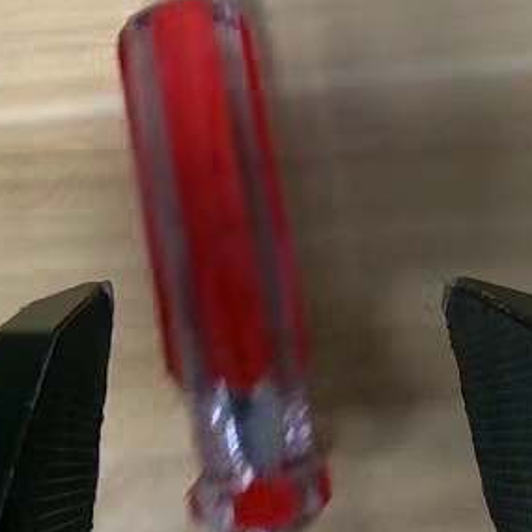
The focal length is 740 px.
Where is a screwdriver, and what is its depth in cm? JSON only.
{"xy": [210, 260], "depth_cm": 11.3}
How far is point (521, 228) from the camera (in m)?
0.12
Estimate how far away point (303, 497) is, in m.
0.11
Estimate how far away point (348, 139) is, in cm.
12.6
